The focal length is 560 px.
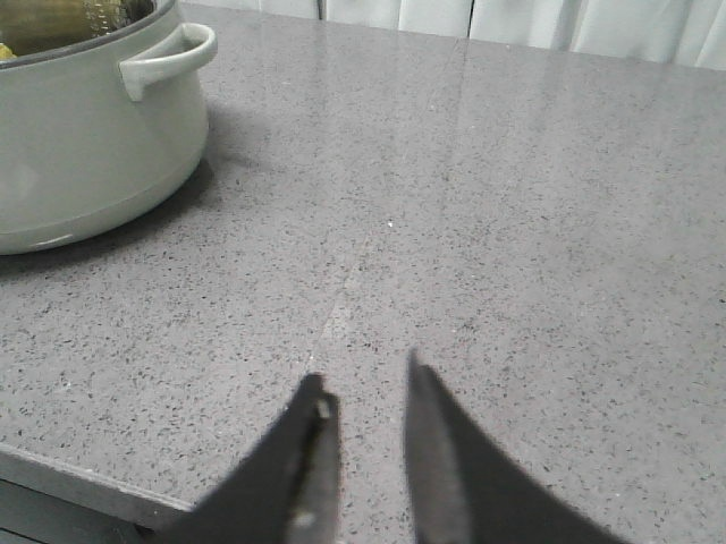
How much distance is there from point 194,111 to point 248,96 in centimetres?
17.8

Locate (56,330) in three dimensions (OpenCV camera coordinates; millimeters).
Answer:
(-180, 42, 334)

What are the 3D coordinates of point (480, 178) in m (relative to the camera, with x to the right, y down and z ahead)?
(0.102, -0.068, 0.470)

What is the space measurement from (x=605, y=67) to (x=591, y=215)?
1.020ft

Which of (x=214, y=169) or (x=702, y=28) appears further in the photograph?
(x=702, y=28)

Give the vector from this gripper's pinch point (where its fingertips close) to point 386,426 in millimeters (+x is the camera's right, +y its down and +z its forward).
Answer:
(11, 55, 174)

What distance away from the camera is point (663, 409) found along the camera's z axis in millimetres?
302

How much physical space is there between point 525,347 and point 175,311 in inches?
8.44

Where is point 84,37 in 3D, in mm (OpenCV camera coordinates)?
(-234, -188, 480)

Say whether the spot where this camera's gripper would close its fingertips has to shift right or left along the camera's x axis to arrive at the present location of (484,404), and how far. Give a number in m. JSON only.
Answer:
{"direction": "right", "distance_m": 0.065}

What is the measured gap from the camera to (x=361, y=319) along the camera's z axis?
0.346m

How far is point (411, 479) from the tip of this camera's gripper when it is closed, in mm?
16

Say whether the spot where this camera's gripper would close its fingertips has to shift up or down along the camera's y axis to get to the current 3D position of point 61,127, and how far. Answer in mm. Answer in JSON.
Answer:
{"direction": "up", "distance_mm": 107}

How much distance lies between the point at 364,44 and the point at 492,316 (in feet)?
1.516

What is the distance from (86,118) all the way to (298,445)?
1.012 feet

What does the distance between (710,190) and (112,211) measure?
18.17 inches

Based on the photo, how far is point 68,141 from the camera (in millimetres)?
329

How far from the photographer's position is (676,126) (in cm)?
55.0

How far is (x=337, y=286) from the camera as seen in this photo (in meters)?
0.368

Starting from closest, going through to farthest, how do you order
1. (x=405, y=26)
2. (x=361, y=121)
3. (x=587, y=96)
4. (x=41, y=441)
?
(x=41, y=441) < (x=361, y=121) < (x=587, y=96) < (x=405, y=26)

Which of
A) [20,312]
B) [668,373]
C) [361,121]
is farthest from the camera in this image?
[361,121]

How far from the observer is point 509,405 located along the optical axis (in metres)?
0.302

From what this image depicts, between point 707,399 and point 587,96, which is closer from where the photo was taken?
point 707,399

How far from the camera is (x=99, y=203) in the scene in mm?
361

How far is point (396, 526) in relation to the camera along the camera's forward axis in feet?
0.828

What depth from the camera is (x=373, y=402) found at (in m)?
0.301
